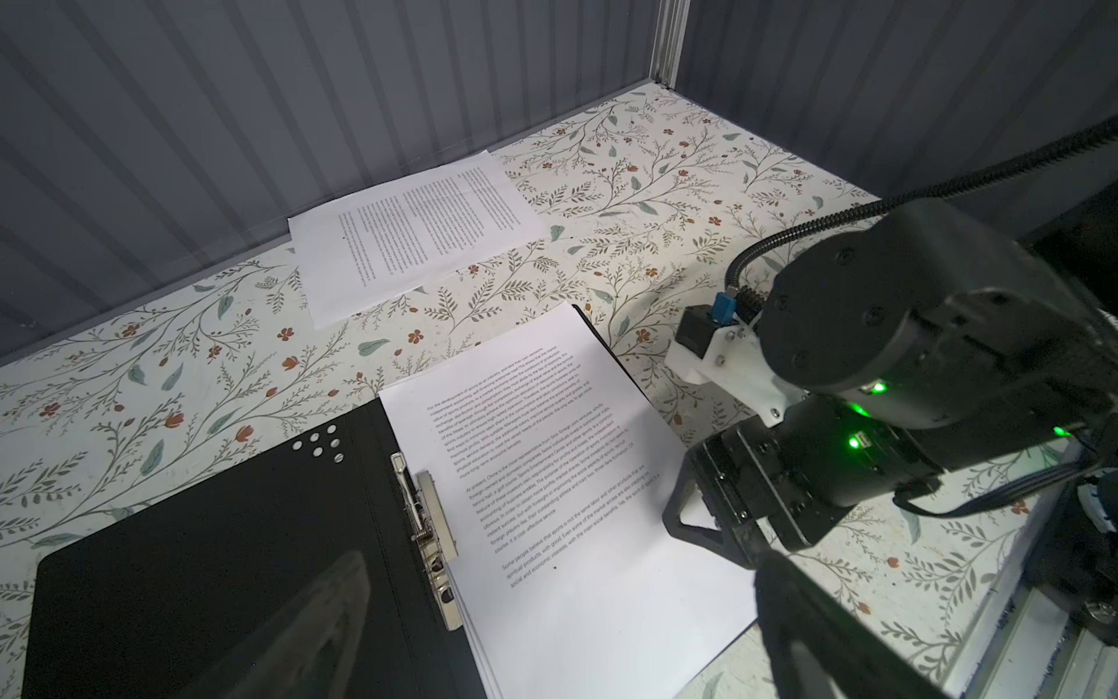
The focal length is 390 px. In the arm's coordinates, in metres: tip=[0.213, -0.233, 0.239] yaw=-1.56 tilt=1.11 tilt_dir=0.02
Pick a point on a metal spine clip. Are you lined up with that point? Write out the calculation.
Metal spine clip: pixel (432, 537)
Where the gripper would land, going straight down: (566, 635)
Gap right in the picture ≈ -0.102 m
Gap up in the picture ≈ 0.061 m
Picture right, in the arm's axes = (cos(yaw), sin(yaw)) = (cos(-1.56), sin(-1.56)) = (0.011, -1.000)
Picture up, in the arm's axes = (-sin(yaw), cos(yaw)) = (1.000, 0.011)
Move = gap right × picture right + gap up × picture up = -0.102 × (0.011, -1.000) + 0.061 × (1.000, 0.011) = (0.060, 0.103) m
Target = tip + move = (0.213, -0.233) + (0.060, 0.103) = (0.273, -0.130) m
Distance to move = √(0.060² + 0.103²) = 0.119 m
Lined up (within 0.02 m)? 0.119 ≥ 0.02, so no
